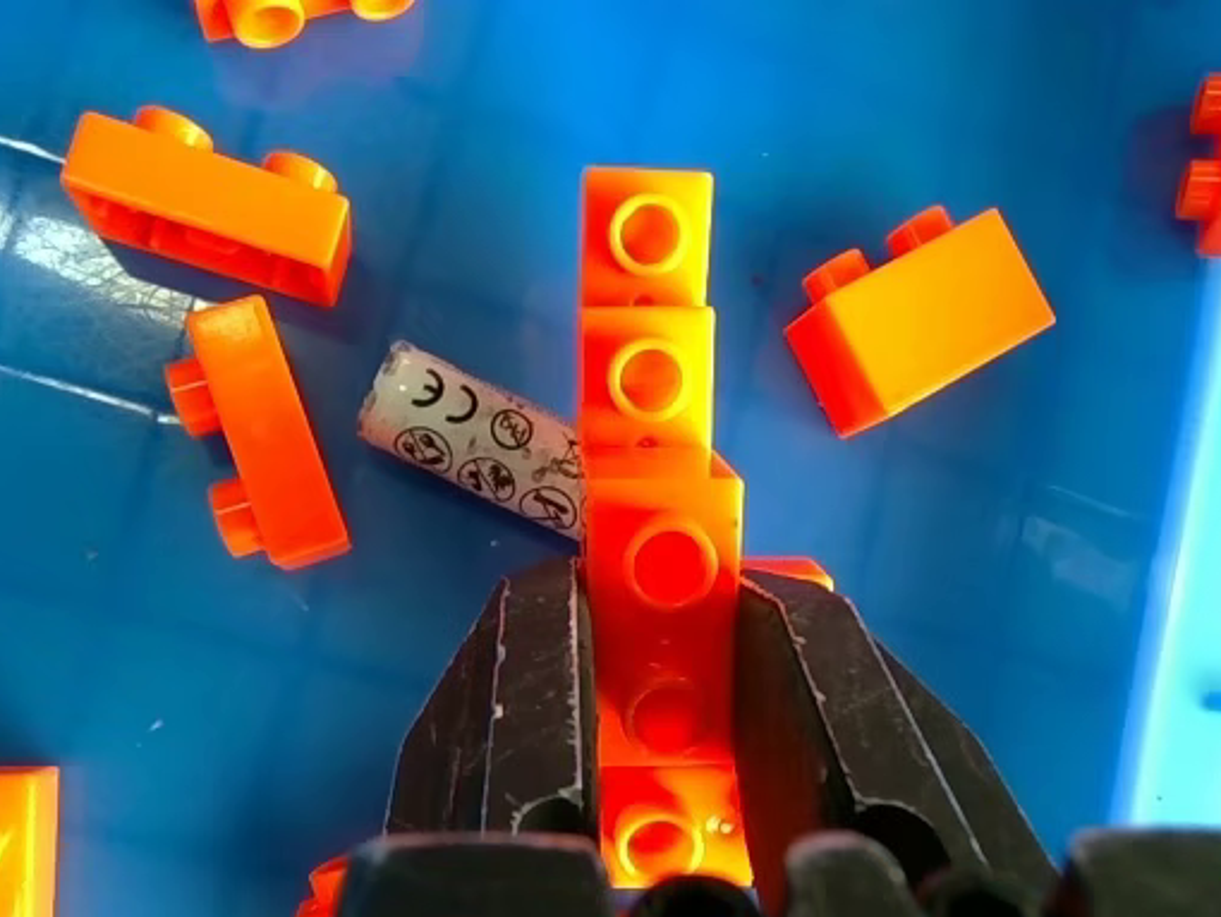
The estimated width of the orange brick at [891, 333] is 2 cm.
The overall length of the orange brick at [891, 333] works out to 3 cm.
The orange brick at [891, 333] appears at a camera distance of 13 cm.
